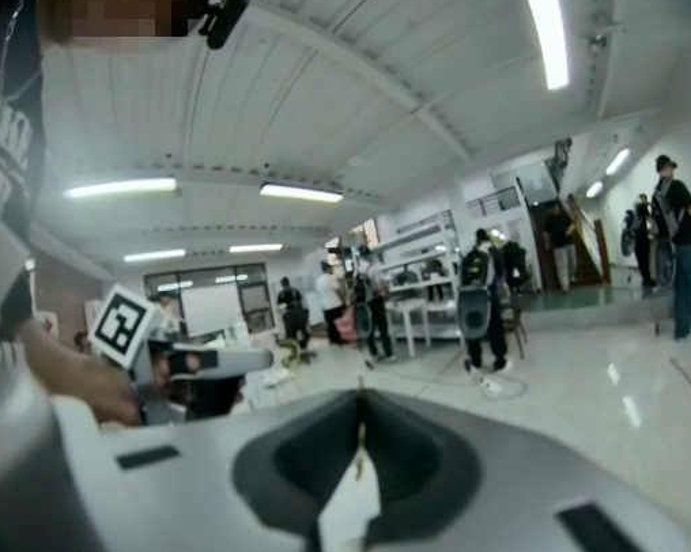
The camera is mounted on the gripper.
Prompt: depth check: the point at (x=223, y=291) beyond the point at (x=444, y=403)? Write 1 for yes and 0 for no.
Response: 1

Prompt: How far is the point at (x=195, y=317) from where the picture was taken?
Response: 4.94 metres

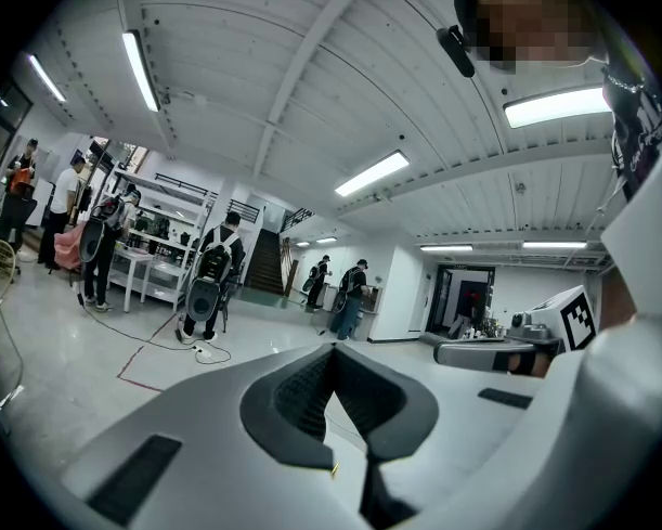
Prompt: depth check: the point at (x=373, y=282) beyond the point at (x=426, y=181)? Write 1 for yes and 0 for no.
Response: 1

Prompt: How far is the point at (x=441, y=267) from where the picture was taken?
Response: 4.91 metres

